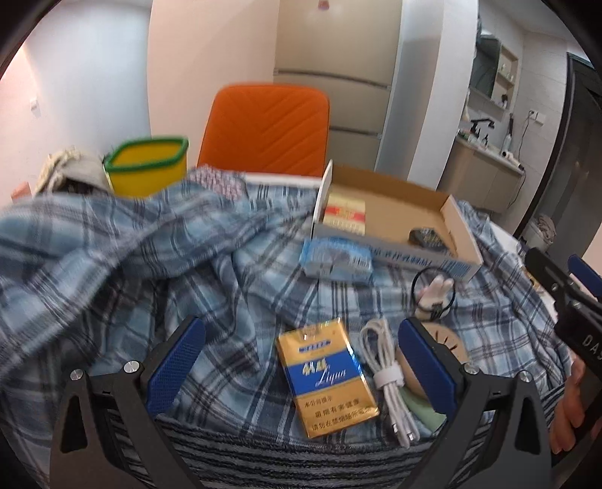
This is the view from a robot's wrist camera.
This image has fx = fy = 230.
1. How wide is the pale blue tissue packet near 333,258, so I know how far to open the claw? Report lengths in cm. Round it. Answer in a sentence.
A grasp on the pale blue tissue packet near 333,258 requires a jaw opening of about 5 centimeters.
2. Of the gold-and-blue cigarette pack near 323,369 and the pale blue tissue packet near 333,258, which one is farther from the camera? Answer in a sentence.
As for the pale blue tissue packet near 333,258 and the gold-and-blue cigarette pack near 323,369, the farther away is the pale blue tissue packet.
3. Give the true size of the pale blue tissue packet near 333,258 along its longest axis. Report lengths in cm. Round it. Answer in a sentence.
The longest measurement of the pale blue tissue packet near 333,258 is around 8 centimeters.
